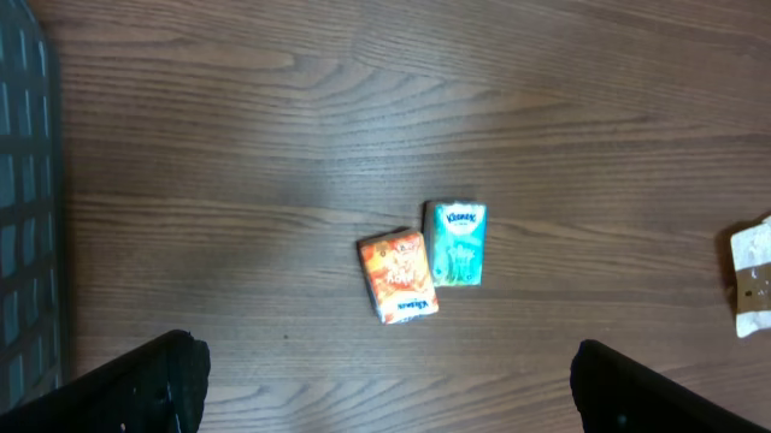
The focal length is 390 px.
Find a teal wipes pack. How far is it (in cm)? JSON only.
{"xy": [455, 220], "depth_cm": 33.6}
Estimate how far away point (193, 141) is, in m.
0.302
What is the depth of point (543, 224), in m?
0.393
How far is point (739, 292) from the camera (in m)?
0.461
